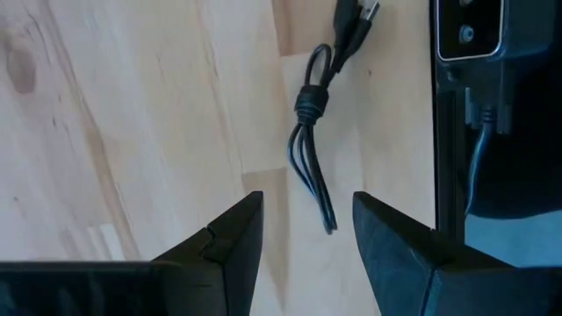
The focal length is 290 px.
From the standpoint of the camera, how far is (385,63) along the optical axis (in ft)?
0.58

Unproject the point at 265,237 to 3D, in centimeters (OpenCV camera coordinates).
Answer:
(-1.2, 5.4, 20.0)

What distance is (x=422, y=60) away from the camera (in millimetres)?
177

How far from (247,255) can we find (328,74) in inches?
4.64

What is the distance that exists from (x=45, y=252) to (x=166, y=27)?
6.79 inches

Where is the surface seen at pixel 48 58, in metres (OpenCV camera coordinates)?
(-0.137, -0.060, 0.164)

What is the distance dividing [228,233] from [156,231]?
5.72 inches

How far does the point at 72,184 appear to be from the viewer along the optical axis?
0.18 meters

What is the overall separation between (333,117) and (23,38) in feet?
0.61

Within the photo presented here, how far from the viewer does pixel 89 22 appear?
0.16m

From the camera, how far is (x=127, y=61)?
16.7 cm

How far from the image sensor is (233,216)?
8.3 cm

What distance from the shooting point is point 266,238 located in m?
0.20

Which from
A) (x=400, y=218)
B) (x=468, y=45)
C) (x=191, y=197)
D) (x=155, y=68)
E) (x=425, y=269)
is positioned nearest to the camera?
(x=425, y=269)

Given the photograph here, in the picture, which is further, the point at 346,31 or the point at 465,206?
the point at 465,206

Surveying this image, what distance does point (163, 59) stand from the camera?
168 millimetres

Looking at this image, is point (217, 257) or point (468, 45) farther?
point (468, 45)

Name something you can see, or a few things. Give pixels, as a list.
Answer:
- black USB cable (311,104)
